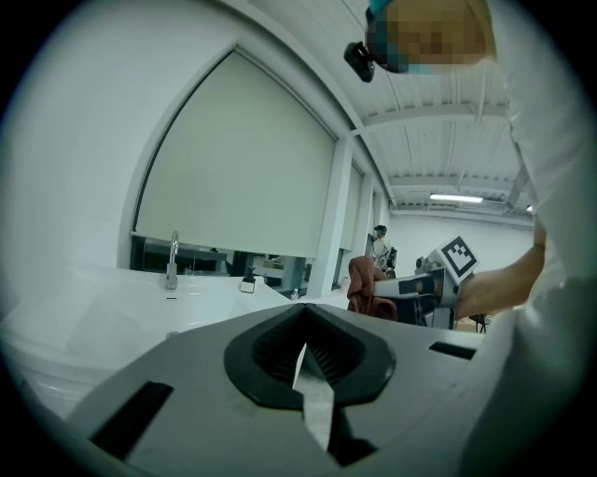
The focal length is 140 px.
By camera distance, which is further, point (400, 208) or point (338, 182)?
point (400, 208)

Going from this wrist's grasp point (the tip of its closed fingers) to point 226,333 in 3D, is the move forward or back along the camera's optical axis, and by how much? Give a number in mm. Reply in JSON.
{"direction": "back", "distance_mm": 48}

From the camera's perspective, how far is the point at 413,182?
94.00 inches

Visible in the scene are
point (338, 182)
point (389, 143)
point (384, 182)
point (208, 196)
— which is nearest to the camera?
point (208, 196)

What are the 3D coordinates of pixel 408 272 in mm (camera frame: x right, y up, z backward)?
(3045, -991, -3329)

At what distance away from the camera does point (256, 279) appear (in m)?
0.856

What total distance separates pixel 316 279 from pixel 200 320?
125.1cm

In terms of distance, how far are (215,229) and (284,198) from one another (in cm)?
60.8

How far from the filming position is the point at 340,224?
1.590 metres

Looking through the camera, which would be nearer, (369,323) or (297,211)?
(369,323)

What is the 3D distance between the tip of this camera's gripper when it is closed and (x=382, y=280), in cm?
15.8

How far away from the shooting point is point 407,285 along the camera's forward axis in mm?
176

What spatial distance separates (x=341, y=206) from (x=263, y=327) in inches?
65.10

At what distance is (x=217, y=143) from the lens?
2.411 feet

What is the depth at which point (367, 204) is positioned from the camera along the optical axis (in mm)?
2310

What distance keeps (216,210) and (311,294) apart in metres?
1.279

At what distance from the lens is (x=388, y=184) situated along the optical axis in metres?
2.700

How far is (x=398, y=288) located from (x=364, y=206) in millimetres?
2458

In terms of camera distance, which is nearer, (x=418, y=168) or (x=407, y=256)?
(x=418, y=168)

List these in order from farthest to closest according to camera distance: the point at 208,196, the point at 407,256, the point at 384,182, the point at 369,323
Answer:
1. the point at 407,256
2. the point at 384,182
3. the point at 208,196
4. the point at 369,323

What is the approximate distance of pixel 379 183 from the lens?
269.0 centimetres

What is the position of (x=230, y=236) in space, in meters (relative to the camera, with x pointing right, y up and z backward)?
(-0.470, 0.008, -0.908)

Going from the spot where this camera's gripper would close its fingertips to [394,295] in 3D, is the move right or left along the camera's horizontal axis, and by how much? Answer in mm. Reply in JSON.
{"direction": "right", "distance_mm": 137}

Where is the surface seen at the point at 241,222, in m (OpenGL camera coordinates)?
(-0.412, 0.107, -0.946)

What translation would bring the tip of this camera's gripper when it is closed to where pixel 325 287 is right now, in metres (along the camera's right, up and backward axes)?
(0.276, -0.507, -1.398)

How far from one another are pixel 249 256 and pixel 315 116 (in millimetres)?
1641

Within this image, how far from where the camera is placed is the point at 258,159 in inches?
37.96
